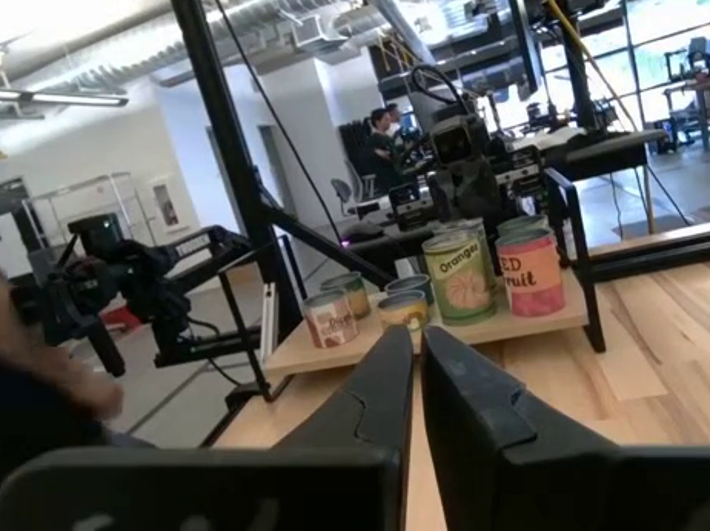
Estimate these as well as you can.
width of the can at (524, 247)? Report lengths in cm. 5.9 centimetres
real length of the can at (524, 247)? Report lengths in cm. 9.5 centimetres
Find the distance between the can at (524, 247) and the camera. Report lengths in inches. 21.0 inches
